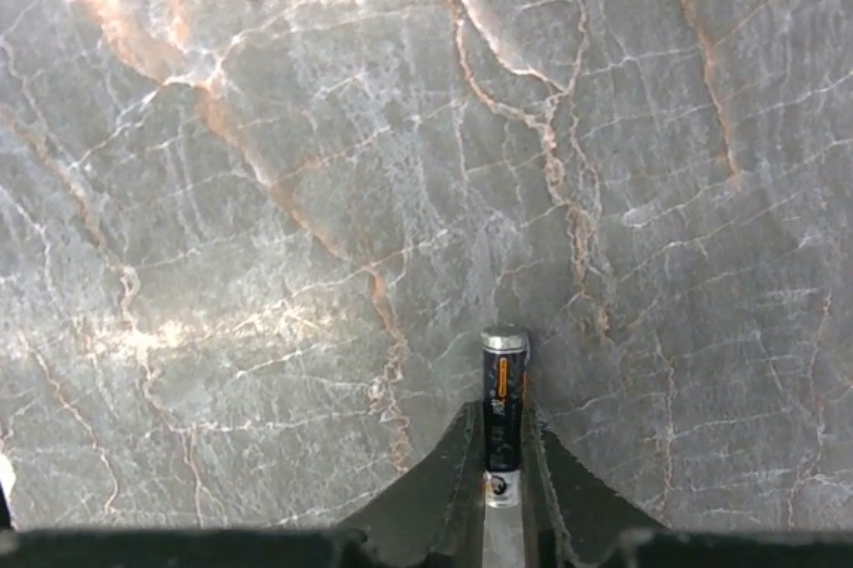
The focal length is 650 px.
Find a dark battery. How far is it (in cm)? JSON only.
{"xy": [506, 342], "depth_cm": 14.5}
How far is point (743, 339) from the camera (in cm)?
15.5
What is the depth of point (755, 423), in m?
0.16
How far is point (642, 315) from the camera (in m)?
0.15
